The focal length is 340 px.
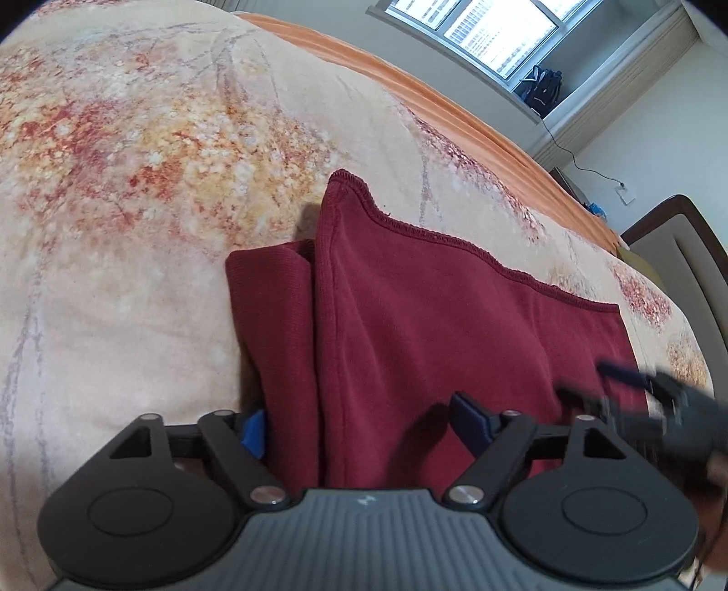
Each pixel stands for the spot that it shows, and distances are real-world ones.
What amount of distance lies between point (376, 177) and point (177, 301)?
0.550 ft

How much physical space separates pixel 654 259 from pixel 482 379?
192.5cm

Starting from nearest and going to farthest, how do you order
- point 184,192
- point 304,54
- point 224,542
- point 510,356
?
point 224,542, point 184,192, point 510,356, point 304,54

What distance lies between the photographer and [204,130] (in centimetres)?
14.9

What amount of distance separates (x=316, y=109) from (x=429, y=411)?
0.215m

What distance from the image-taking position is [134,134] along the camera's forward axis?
4.88 inches

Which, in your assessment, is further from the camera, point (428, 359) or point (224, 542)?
point (428, 359)

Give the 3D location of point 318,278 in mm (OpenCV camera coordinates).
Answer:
(-20, -15, 134)

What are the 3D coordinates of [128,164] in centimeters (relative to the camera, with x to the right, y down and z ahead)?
(-11.4, -7.2, 11.9)

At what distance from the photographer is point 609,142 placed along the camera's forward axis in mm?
1837

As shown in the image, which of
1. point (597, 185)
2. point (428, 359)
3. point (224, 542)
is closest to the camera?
point (224, 542)

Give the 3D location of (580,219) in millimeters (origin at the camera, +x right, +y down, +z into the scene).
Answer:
(875, -395, 1150)

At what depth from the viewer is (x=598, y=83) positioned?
159.7 centimetres

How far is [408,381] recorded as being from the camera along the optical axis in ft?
0.503

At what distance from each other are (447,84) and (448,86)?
0.048 feet

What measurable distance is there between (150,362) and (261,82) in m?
0.198

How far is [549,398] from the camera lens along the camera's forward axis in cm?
20.1

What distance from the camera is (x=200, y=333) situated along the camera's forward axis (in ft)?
0.394

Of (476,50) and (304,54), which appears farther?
(476,50)

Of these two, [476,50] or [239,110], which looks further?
[476,50]

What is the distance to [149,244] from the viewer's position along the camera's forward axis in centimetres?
11.7

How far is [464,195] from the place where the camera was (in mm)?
280

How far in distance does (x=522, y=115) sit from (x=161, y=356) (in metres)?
2.826
